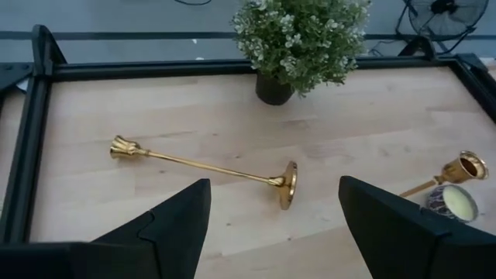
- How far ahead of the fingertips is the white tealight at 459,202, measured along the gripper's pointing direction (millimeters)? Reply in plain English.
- To be level with the white tealight at 459,202, the gripper must still advance 233 mm.
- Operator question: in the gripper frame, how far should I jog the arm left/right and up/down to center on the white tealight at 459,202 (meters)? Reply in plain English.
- The in-plane displacement from the gripper axis to the white tealight at 459,202 amounts to 0.312 m to the right and 0.163 m down.
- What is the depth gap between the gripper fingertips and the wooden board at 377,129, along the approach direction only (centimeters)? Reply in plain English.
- The forward offset of the wooden board at 377,129 from the gripper's fingertips along the gripper's axis is 35.4 cm.
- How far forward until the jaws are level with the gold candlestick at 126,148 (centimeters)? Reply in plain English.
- The gold candlestick at 126,148 lies ahead of the gripper tips, along the gripper axis, by 21.6 cm.
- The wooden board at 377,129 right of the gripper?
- yes
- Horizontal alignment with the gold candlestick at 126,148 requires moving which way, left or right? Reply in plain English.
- The lateral correction needed for the gold candlestick at 126,148 is to the left.
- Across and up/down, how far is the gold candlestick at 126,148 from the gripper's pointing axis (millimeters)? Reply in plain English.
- The alignment correction needed for the gold candlestick at 126,148 in the gripper's frame is 177 mm to the left and 68 mm down.
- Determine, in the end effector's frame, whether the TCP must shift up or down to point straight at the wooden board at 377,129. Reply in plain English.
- In the gripper's frame, pointing straight at the wooden board at 377,129 requires the gripper to move down.
